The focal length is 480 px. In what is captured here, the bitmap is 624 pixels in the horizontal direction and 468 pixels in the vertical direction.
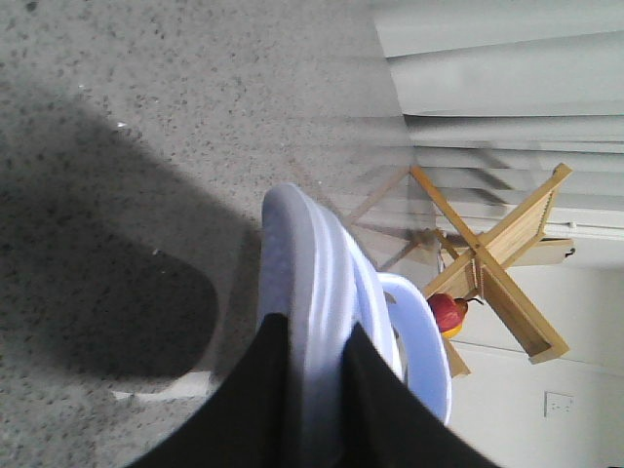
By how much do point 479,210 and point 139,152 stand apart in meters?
1.121

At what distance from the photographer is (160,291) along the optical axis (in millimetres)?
246

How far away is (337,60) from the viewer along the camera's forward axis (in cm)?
47.7

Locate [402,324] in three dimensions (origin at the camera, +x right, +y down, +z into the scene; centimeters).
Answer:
(4.3, 5.3, 23.3)

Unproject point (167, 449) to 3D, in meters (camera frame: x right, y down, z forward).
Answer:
(-0.019, 0.030, 0.063)

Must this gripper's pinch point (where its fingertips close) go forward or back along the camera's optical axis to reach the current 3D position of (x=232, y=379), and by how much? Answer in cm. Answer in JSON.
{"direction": "back", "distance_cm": 3.3}

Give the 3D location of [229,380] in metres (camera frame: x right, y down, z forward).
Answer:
(-0.014, 0.028, 0.082)

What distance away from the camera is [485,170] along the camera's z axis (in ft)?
3.336

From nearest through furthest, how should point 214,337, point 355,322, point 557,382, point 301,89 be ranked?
point 355,322 → point 214,337 → point 301,89 → point 557,382

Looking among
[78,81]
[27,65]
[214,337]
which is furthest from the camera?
[214,337]

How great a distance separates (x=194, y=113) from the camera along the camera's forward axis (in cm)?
26.3

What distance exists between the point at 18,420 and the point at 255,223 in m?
0.189

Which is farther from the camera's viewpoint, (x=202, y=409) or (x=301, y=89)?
(x=301, y=89)

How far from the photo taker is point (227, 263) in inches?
12.06

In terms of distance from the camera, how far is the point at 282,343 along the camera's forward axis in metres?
0.097

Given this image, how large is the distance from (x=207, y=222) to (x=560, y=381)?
169.3 cm

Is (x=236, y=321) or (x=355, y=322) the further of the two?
(x=236, y=321)

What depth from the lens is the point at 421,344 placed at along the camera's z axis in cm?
23.1

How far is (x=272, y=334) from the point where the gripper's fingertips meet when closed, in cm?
2.0

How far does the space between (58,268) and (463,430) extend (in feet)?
5.803

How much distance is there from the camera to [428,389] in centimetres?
22.5

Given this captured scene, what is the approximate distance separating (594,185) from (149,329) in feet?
3.295

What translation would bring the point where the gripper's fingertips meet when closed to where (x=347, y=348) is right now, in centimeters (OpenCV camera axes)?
(0.7, -0.6, -2.0)

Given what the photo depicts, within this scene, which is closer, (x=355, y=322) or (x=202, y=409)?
(x=202, y=409)

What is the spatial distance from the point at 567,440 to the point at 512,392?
0.685 feet

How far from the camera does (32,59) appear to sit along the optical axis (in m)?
0.172

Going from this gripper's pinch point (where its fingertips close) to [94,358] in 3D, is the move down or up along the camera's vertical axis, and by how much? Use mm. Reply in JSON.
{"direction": "down", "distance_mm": 29}
